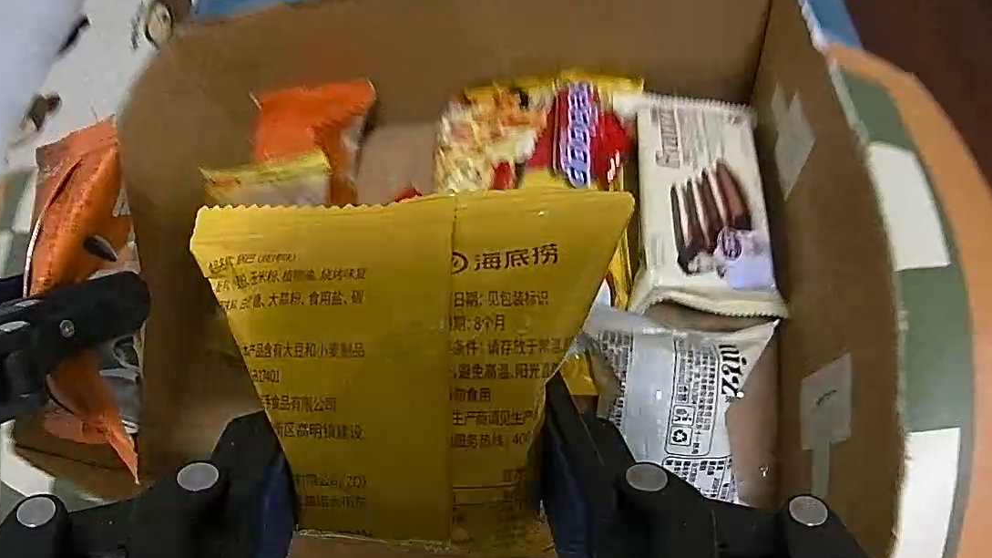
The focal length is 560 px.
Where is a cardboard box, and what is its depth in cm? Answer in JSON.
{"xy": [714, 26], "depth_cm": 23.2}
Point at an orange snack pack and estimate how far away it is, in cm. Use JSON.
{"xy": [324, 117], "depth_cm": 30.6}
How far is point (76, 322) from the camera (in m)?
0.131
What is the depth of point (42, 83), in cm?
101.2
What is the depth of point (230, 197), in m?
0.287
